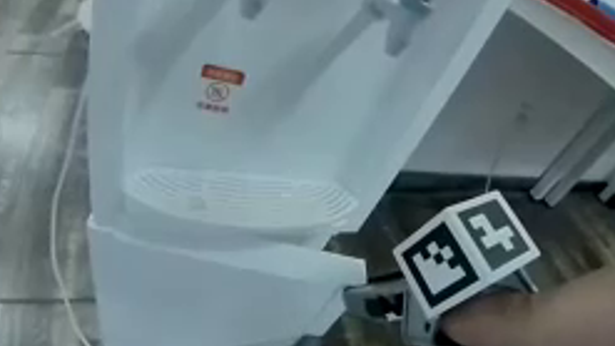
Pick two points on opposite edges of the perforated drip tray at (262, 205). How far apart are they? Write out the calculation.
True span ≈ 22.7 cm
Edge pixels: (124, 191), (353, 212)
Span in pixels = √((353 − 124)² + (212 − 191)²) = 230 px
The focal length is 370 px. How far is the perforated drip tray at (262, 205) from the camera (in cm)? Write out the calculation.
Depth = focal length × true span / span in pixels = 370 × 22.7 / 230 = 36.5 cm
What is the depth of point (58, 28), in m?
1.217
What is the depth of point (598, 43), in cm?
42.4
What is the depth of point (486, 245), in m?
0.260
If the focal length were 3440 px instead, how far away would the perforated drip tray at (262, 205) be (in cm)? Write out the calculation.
Depth = focal length × true span / span in pixels = 3440 × 22.7 / 230 = 339.5 cm
